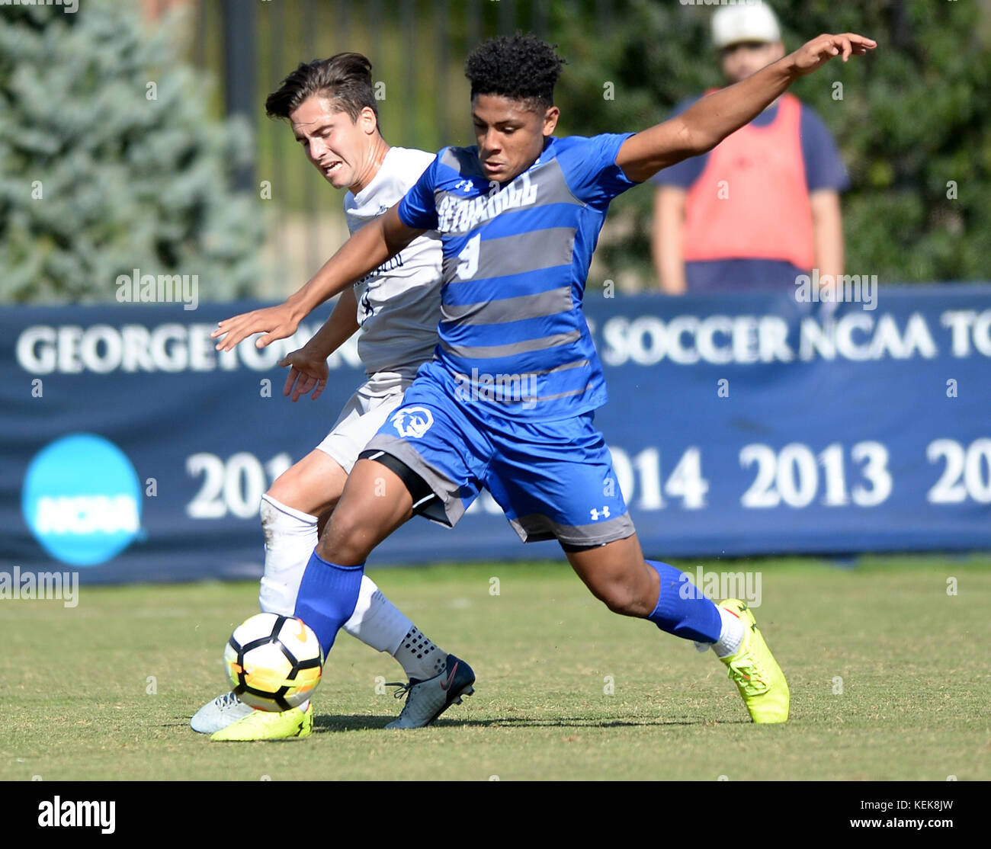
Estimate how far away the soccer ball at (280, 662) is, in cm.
892.2
